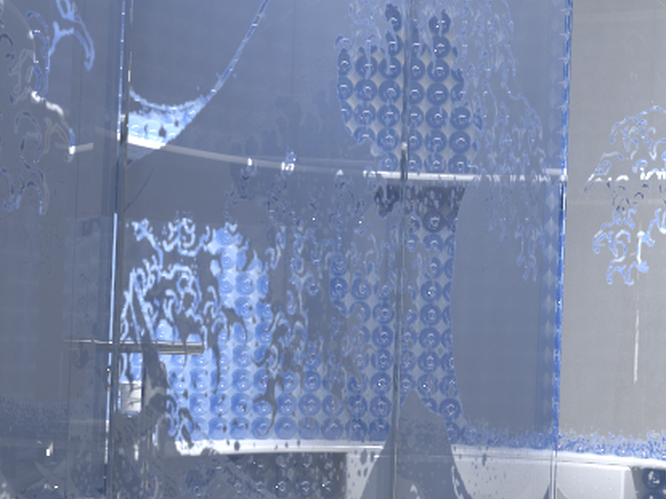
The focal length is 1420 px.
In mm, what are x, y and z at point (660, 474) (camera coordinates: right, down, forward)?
(976, 672, 4159)

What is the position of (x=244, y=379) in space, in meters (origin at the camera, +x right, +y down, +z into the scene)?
(-0.18, 0.26, 2.92)

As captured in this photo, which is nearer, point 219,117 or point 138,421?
point 138,421

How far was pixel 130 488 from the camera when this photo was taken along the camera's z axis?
2598mm

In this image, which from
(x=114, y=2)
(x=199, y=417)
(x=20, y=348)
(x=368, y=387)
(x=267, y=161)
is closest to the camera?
(x=20, y=348)

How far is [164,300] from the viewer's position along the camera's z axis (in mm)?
2686

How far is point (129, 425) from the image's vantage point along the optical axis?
2.59 meters

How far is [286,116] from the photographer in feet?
10.0

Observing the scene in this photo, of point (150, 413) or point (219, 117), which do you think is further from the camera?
point (219, 117)

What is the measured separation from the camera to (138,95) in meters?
2.62

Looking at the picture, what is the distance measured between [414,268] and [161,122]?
1.04 meters

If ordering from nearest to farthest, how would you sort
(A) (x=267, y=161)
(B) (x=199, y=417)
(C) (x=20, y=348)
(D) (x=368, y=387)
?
(C) (x=20, y=348) → (B) (x=199, y=417) → (A) (x=267, y=161) → (D) (x=368, y=387)

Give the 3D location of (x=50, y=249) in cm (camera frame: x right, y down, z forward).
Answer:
(-47, 0, 245)

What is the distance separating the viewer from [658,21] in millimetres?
4264

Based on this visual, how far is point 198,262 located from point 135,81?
14.8 inches

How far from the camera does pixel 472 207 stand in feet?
12.6

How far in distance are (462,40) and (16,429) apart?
6.08 feet

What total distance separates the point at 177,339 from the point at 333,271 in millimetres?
603

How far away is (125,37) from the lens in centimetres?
260

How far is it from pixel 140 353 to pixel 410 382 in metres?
1.06

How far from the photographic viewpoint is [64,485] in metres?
2.48

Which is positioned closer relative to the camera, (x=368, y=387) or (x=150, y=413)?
(x=150, y=413)

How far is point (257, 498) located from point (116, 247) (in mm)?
680
